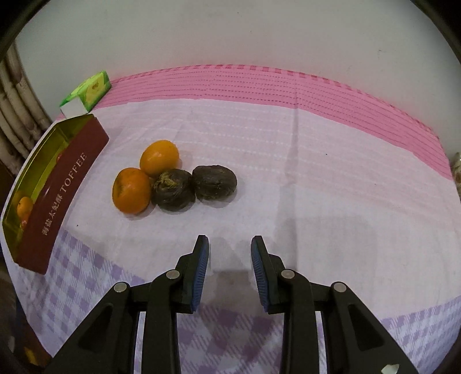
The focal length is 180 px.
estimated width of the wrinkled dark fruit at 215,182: 3.5 centimetres
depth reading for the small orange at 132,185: 13.1 centimetres
